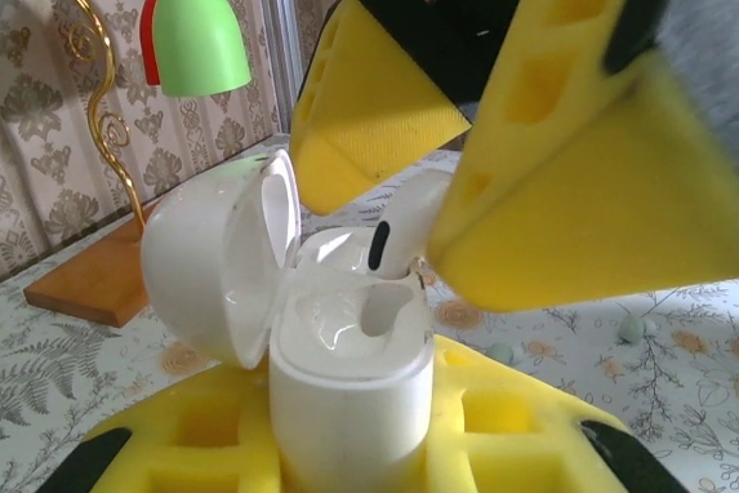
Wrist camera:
Would moving the white oval charging case @ (x=235, y=287) left or right bring it to the horizontal centre of the image? right
Quick one: the lid narrower than 50 mm? (yes/no) yes
If the lid @ (x=221, y=238) marks the destination, how far should the white oval charging case @ (x=235, y=287) travel left/right, up/down and forward/back as the camera sees it? Use mm. Roughly is fine. 1 left, 6 up, 1 back
